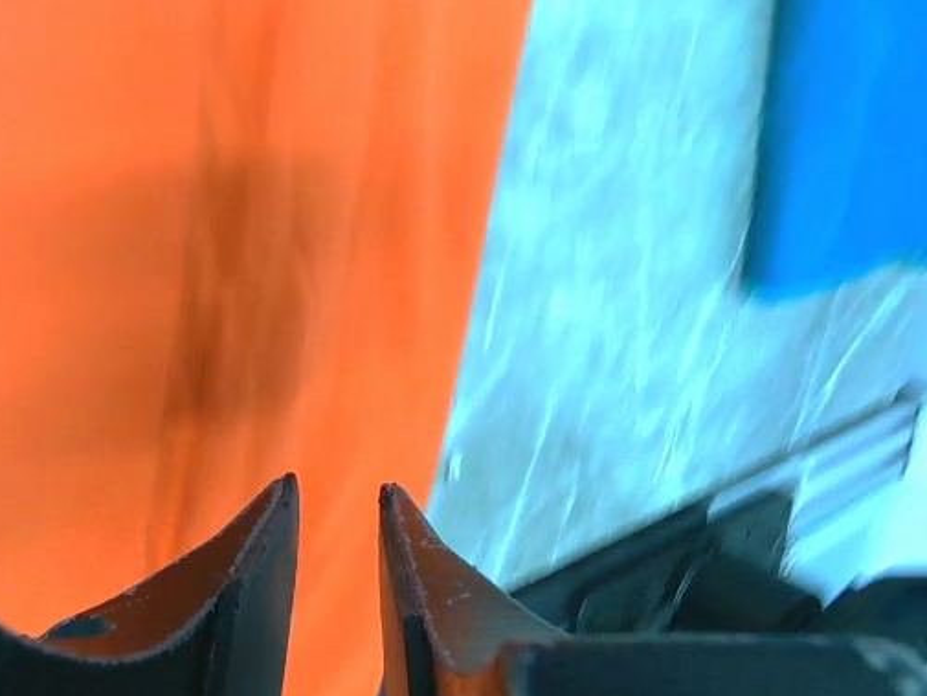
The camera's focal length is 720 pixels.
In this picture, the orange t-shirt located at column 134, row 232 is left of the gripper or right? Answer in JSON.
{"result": "left"}
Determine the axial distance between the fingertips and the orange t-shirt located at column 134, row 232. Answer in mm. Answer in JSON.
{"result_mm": 82}
